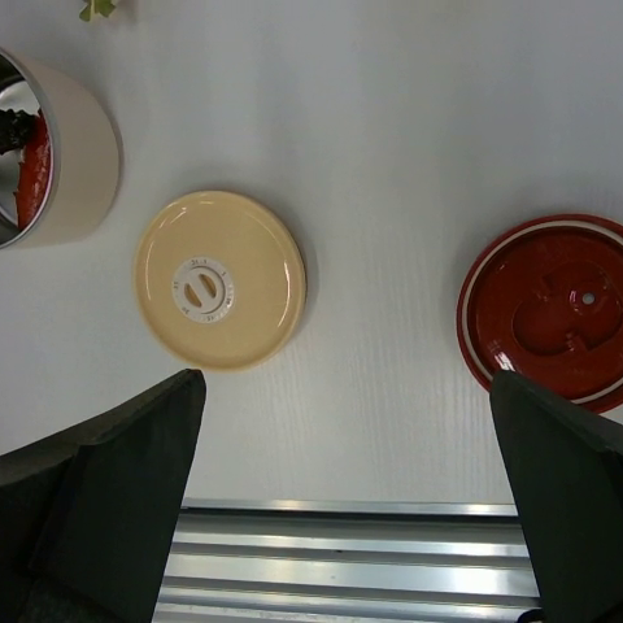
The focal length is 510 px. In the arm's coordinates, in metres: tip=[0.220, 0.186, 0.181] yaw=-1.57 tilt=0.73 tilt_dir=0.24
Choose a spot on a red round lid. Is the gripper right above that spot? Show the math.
Red round lid: at (567, 301)
Spot straight below the gripper: (407, 304)
Gap right in the image ≈ 0.092 m
Gap up in the image ≈ 0.004 m
Image right, in the arm's axes = (cos(yaw), sin(yaw)) = (cos(-1.57), sin(-1.57)) = (0.001, -1.000)
Image up, in the arm's axes = (-sin(yaw), cos(yaw)) = (1.000, 0.001)
Move = gap right · image right + gap up · image up = 0.092 · (0.001, -1.000) + 0.004 · (1.000, 0.001) = (0.004, -0.092) m
Goal = tip + move = (0.220, 0.186) + (0.004, -0.092) = (0.224, 0.094) m
Length of the move = √(0.004² + (-0.092)²) = 0.092 m
Lined up (within 0.02 m)? 0.092 ≥ 0.02, so no
